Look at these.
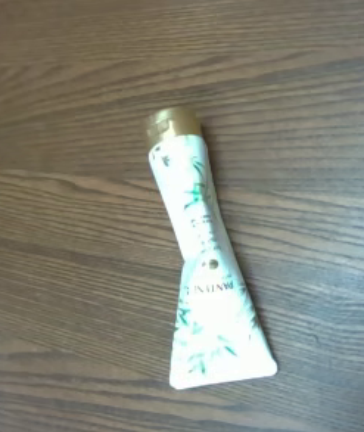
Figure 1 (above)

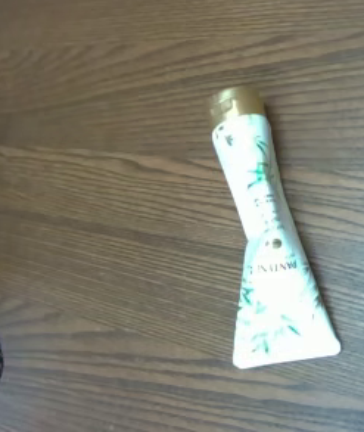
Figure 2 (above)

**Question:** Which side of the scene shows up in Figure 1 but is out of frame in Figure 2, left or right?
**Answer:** right

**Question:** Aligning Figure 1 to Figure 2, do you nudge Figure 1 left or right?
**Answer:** right

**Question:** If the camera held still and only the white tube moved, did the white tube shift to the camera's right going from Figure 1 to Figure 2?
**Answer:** yes

